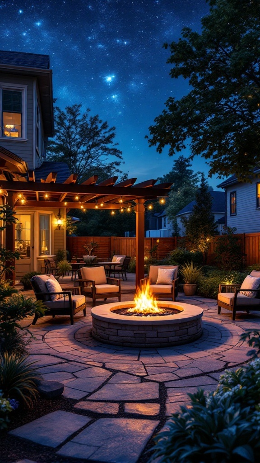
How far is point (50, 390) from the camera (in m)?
3.123
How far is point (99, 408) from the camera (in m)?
2.947
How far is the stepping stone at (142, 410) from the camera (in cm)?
289.3
